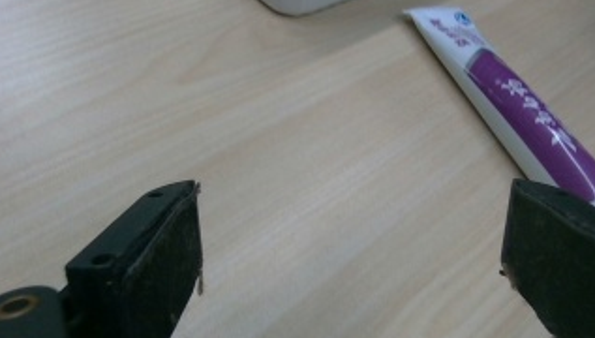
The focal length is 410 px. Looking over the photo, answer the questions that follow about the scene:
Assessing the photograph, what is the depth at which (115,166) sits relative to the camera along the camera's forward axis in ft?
0.63

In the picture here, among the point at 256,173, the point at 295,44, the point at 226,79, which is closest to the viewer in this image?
the point at 256,173

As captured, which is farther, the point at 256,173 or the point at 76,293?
the point at 256,173

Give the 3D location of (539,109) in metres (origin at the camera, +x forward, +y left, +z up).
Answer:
(0.208, -0.128, 0.031)

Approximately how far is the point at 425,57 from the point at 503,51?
0.213 feet

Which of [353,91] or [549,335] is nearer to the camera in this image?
[549,335]

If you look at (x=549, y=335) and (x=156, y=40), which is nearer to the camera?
(x=549, y=335)

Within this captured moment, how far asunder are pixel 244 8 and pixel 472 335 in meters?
0.23

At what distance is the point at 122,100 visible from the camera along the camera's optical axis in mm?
215

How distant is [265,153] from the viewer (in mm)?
206

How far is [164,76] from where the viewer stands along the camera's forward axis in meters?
0.23

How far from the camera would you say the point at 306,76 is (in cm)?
24.2

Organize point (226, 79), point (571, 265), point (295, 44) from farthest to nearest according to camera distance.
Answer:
point (295, 44) > point (226, 79) > point (571, 265)

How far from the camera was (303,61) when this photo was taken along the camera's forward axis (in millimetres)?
250

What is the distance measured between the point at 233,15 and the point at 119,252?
0.23 metres

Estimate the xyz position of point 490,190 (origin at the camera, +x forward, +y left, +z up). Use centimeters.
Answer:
(20.8, -10.2, -1.1)

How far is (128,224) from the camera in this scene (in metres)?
0.08

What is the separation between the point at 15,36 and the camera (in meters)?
0.23

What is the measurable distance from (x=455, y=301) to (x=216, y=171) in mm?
122

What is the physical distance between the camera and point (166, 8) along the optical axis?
0.866ft

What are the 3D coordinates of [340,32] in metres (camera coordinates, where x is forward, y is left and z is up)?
(0.272, -0.029, 0.091)

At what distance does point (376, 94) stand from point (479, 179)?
0.250 feet
